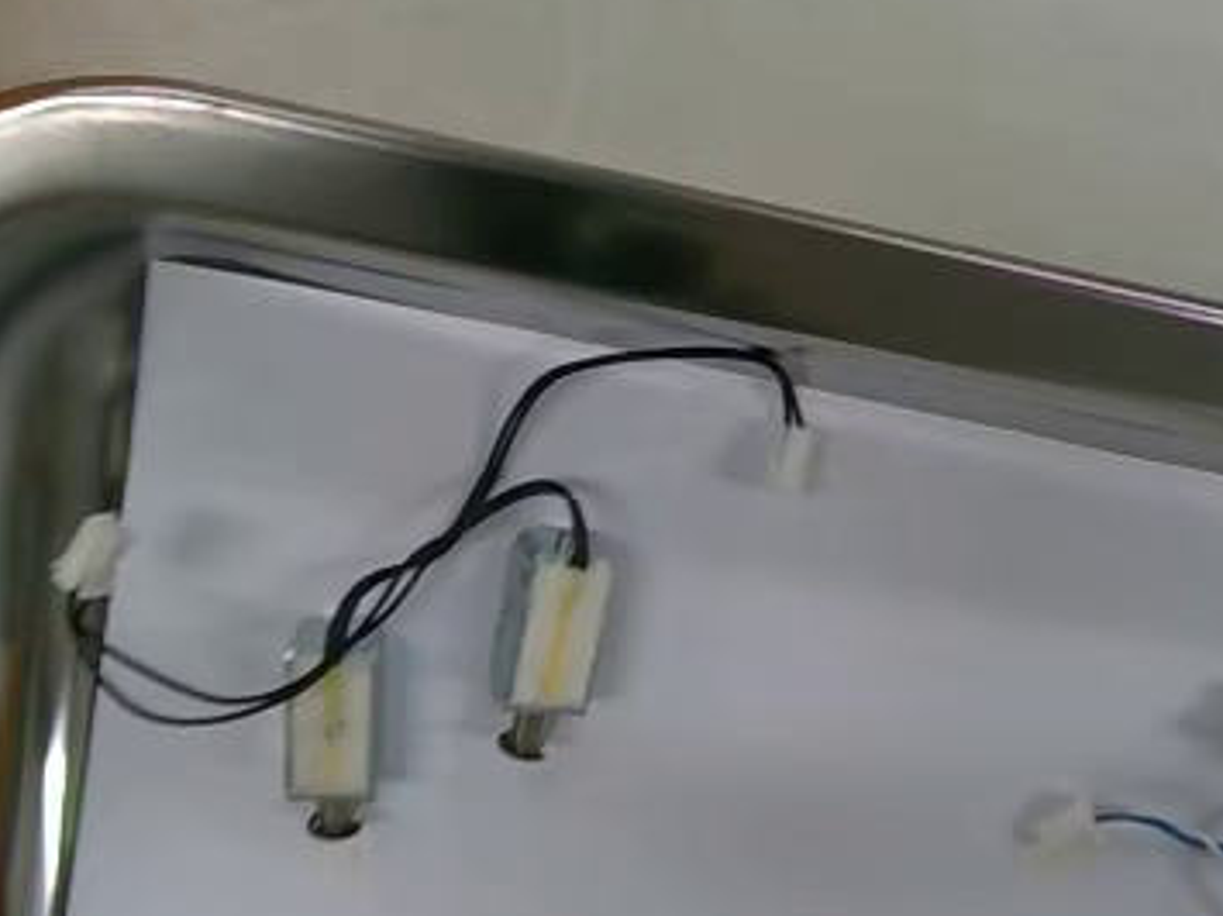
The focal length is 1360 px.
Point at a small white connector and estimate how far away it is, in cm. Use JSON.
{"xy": [87, 566], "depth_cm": 16.4}
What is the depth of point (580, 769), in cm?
18.0
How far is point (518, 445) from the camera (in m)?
0.17
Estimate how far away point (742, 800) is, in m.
0.18
